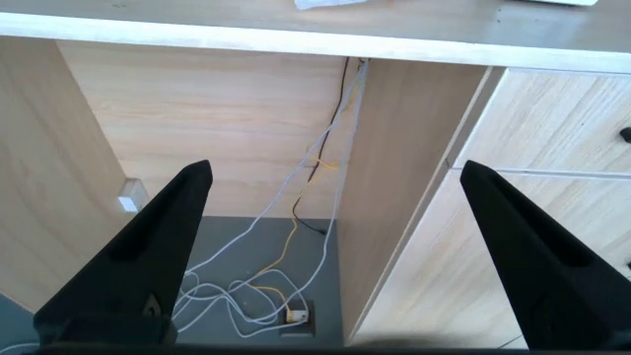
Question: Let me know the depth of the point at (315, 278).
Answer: 115.2 cm

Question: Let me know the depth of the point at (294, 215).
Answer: 128.3 cm

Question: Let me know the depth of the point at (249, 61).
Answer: 82.8 cm

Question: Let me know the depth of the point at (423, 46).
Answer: 25.7 cm

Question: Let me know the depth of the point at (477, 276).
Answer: 57.0 cm

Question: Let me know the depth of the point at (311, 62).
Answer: 82.7 cm

